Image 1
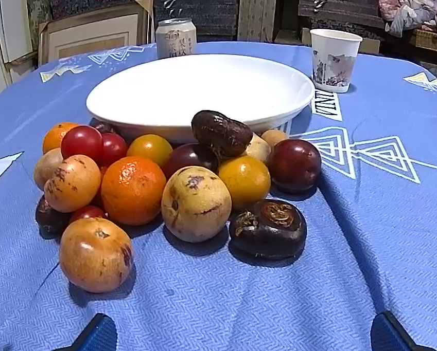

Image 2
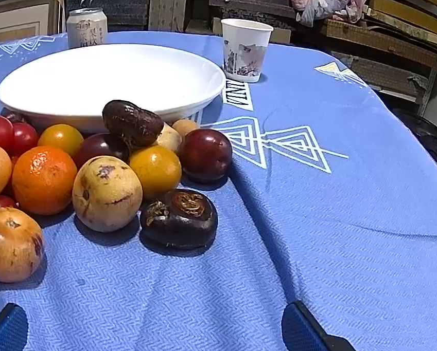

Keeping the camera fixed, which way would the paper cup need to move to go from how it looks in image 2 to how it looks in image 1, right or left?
right
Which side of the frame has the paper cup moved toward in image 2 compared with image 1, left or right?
left
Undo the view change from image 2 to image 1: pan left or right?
right
